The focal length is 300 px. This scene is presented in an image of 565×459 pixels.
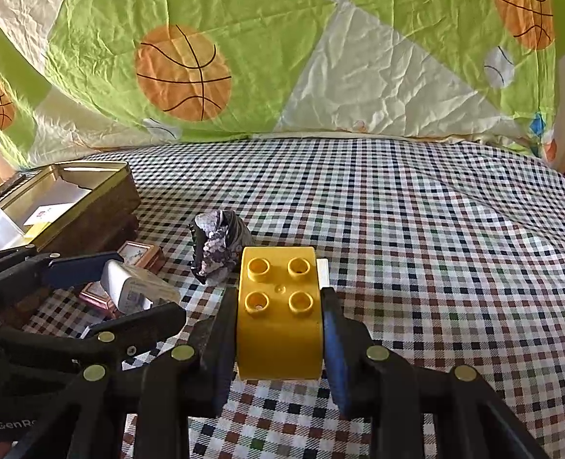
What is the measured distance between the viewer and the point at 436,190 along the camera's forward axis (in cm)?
29.9

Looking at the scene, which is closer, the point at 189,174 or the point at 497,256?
the point at 497,256

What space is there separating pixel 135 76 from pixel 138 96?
0.034m

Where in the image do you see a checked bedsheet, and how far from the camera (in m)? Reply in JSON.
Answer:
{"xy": [443, 254], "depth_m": 0.222}

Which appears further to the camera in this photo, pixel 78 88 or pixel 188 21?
pixel 78 88

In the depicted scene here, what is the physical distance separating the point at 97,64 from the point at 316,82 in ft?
1.185

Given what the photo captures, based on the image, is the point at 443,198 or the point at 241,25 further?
the point at 241,25

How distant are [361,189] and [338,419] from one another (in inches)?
9.46

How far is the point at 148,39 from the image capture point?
34.5 centimetres

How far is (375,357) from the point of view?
0.251 ft

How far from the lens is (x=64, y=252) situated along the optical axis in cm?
22.5

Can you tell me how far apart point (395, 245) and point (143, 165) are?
38.7 cm

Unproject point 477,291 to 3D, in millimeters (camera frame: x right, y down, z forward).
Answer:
(146, 47, 186)

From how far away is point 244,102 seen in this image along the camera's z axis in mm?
402

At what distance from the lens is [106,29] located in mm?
330

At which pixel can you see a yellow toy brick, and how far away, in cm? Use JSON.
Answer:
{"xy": [279, 317], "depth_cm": 10.3}

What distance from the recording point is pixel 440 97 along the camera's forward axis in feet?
1.180

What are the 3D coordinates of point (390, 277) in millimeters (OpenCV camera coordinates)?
(80, 36, 210)

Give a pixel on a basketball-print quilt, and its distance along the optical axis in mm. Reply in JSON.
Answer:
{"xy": [186, 74], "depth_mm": 379}

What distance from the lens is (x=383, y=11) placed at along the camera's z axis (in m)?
0.302
